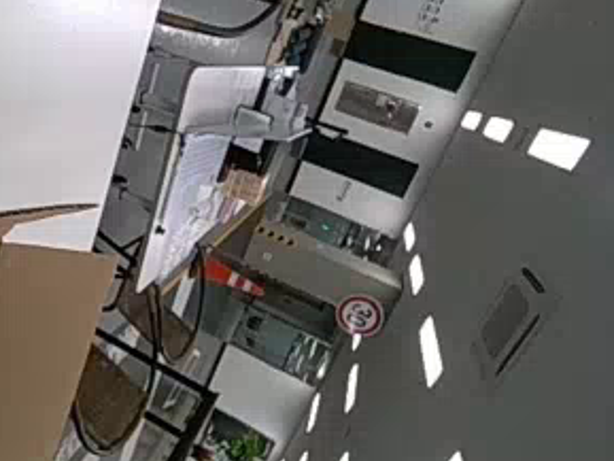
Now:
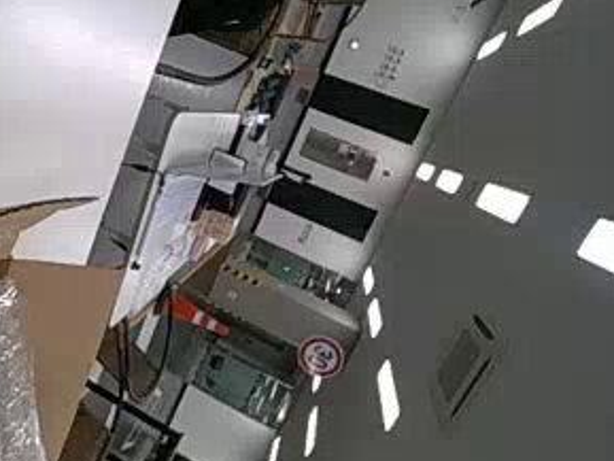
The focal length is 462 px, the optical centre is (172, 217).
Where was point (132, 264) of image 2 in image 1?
[156, 229]
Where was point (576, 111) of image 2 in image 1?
out of view
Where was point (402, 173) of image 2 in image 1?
[446, 123]
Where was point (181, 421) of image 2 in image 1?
[221, 380]
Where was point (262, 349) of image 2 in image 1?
[301, 308]
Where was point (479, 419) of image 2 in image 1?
[527, 376]
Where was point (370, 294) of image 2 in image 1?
[411, 251]
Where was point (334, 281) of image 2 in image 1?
[374, 239]
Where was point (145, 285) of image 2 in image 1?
[172, 250]
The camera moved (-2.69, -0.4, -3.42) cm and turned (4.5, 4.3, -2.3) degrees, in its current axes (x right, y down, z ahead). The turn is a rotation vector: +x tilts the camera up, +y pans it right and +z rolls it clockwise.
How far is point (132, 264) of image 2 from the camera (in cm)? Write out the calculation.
In image 1: (156, 229)
Lens distortion: small
With the camera's turn undone = (156, 229) rotated by (-4.5, -4.3, 2.3) degrees = (120, 264)
Disparity in x = 120 - 132 = -12 px
Pixels from centre = 120 - 172 = -52 px
Depth = (focal length * move right - pixels from centre * move ahead) / disparity = (462 * (-2.69) - (-52) * (-3.42)) / (-12) = (-1242.78 - 177.84) / (-12) = -1420.62 / (-12) = 118.4 cm
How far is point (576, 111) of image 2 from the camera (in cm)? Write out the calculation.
In image 1: out of view, so can't triangulate
Estimated depth ~ 397.7 cm
